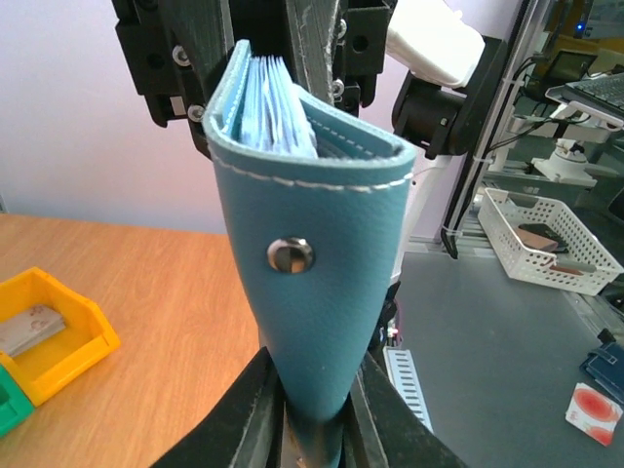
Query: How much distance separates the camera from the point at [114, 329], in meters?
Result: approximately 0.593 m
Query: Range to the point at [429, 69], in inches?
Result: approximately 14.2 in
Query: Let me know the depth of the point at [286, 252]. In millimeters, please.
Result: approximately 55 mm
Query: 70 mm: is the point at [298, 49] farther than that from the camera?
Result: yes
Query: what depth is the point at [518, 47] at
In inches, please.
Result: approximately 25.4 in
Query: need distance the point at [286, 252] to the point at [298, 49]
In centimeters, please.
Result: approximately 6.7 cm
